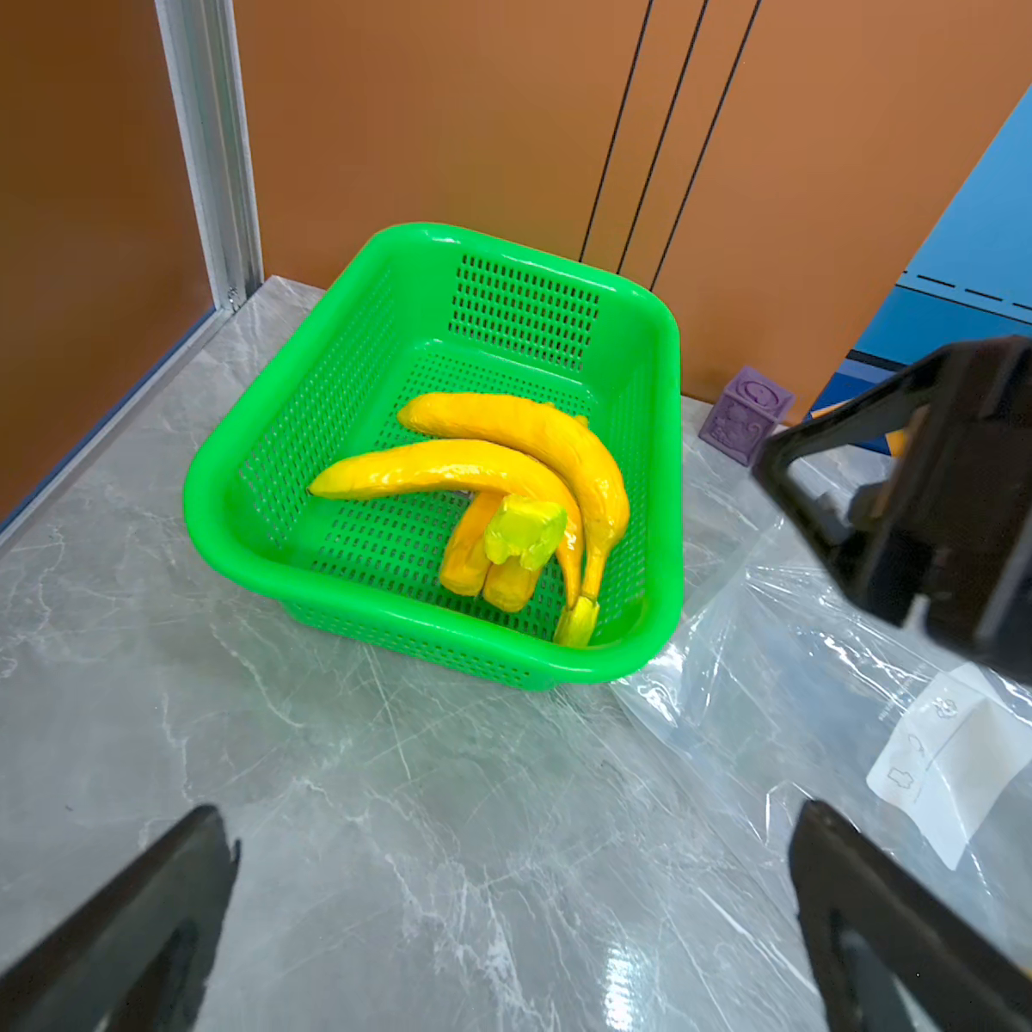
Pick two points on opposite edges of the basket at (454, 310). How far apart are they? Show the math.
Actual size ≈ 26.4 cm
Edge pixels: (251, 386), (680, 515)
Apparent size = √((680 - 251)² + (515 - 386)²) = 448 px
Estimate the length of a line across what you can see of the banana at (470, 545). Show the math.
Actual size ≈ 6.8 cm
Edge pixels: (458, 595), (484, 492)
Apparent size = √((484 - 458)² + (595 - 492)²) = 106 px
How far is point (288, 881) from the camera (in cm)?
27.7
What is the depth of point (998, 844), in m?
0.353
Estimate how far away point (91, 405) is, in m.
0.453
